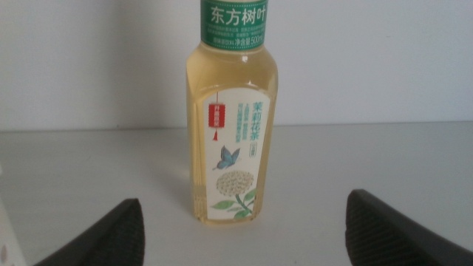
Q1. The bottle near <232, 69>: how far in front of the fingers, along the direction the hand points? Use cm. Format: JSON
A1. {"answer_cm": 11.3}

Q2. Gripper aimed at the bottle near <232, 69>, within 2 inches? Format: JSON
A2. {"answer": true}

